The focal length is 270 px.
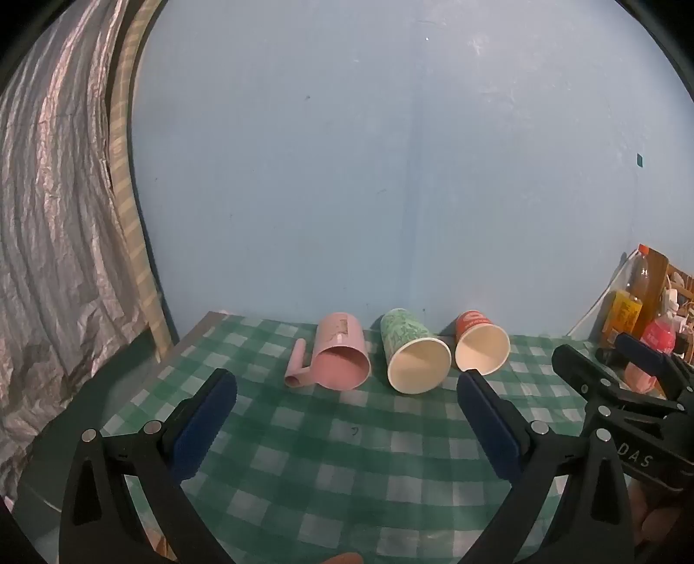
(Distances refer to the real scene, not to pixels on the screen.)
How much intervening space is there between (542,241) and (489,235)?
118mm

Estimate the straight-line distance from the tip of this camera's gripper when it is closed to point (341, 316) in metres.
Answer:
0.24

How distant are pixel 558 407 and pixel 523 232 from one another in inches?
11.70

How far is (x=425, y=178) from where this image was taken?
367 mm

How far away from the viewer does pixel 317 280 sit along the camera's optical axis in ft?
1.48

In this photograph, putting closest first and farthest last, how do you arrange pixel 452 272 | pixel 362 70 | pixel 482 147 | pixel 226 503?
pixel 226 503, pixel 362 70, pixel 482 147, pixel 452 272

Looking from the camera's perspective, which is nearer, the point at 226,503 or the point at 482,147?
the point at 226,503

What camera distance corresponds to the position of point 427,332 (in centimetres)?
32.8

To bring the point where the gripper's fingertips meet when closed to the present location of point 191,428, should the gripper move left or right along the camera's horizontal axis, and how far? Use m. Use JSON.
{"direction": "left", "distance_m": 0.047}

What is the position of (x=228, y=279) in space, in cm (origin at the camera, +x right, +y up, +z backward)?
(-21.7, 2.4, -46.3)

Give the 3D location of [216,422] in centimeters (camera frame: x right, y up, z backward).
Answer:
(-4.7, -4.8, -8.0)

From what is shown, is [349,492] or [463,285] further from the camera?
[463,285]

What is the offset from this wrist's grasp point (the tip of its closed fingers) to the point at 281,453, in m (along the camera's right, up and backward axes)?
(-0.066, -0.132, -0.104)

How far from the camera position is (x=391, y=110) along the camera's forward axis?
32.7cm

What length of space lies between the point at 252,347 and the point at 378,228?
271 mm

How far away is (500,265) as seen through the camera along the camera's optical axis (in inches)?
16.10

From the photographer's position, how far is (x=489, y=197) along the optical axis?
36.5 centimetres

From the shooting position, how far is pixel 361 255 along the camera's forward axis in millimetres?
425

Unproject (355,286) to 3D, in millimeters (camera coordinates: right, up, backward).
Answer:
(16, 9, -448)

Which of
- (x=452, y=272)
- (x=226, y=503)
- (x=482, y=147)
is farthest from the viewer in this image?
(x=452, y=272)

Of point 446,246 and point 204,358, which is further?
point 446,246

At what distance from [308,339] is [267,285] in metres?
0.12

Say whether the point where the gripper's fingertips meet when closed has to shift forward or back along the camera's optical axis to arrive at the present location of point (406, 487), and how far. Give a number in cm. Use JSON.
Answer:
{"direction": "forward", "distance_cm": 7.4}

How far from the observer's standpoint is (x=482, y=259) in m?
0.41

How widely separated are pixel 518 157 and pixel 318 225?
357 mm

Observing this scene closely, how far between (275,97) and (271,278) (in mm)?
311

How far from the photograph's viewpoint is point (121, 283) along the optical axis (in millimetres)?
389
